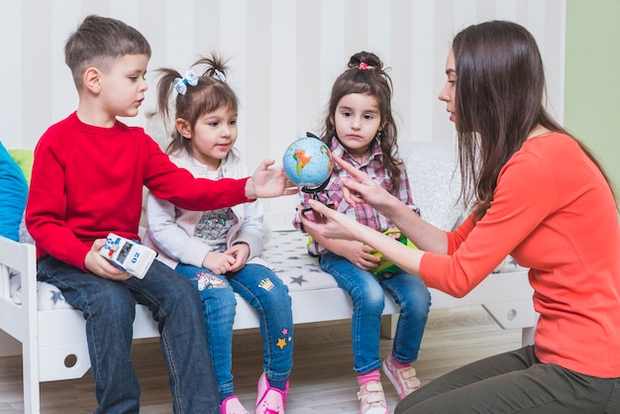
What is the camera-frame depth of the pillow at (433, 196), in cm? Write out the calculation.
Edge pixels: (429, 153), (445, 230)
Physical span across the view ≈ 25.5 cm
Span in the image = √((445 - 429)² + (230 - 153)²) = 79 px
Focal length ≈ 810 px
Depth = focal length × physical span / span in the image = 810 × 25.5 / 79 = 261.5 cm
